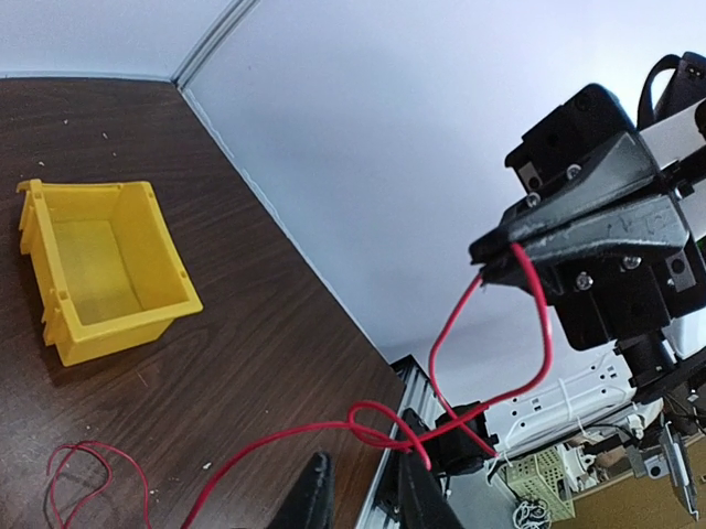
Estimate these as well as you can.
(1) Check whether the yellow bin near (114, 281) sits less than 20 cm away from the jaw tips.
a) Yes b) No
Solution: b
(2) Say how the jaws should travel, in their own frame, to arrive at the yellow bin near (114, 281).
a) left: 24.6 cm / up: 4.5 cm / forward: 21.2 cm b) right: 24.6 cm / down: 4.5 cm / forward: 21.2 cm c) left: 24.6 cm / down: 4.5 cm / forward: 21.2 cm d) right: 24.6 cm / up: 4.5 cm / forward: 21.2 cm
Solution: c
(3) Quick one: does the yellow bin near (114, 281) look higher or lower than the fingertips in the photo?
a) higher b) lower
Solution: a
